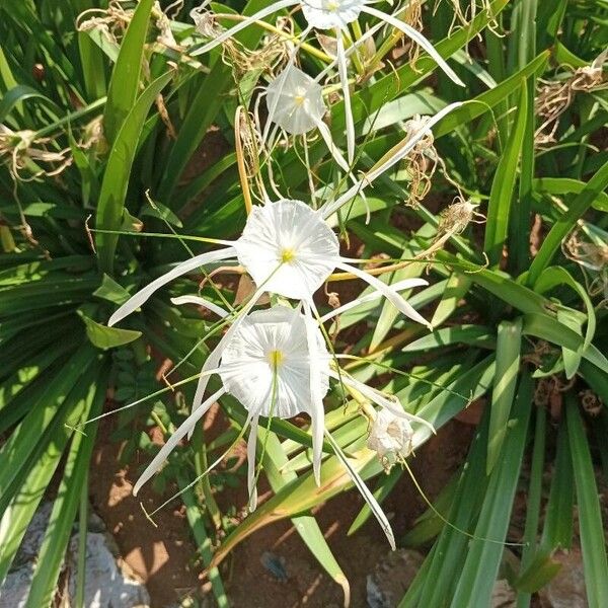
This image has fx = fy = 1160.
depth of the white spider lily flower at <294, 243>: 556 millimetres
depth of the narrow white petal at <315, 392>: 554 millimetres
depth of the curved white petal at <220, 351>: 575 millimetres
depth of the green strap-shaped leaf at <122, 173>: 786 millimetres
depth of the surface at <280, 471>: 827 millimetres
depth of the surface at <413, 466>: 997 millimetres
